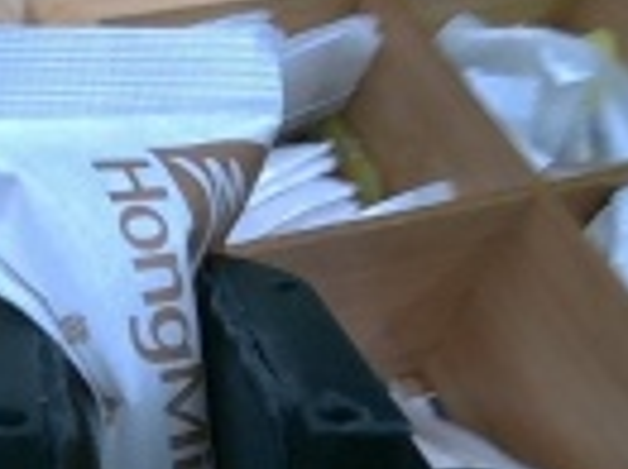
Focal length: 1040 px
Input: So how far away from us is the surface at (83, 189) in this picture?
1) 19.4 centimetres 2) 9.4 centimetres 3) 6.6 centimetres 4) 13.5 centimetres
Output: 2
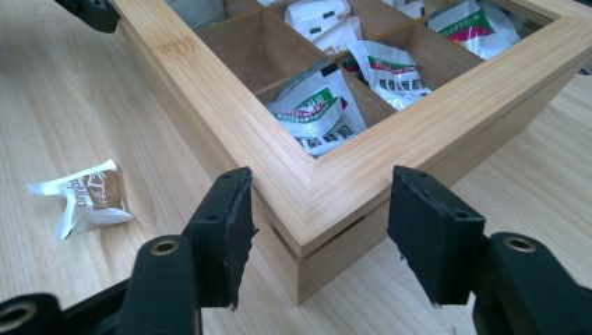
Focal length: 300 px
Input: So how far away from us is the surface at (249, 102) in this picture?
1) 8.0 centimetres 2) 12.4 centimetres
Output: 2
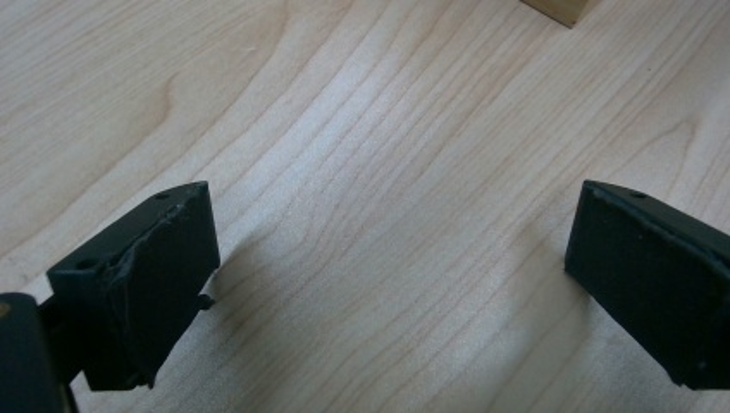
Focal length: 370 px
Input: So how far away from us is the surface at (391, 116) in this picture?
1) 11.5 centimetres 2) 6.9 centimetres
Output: 1
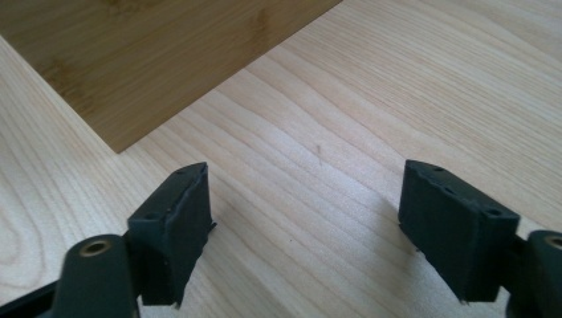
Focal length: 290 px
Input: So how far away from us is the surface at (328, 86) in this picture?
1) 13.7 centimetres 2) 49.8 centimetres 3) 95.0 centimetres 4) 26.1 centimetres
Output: 1
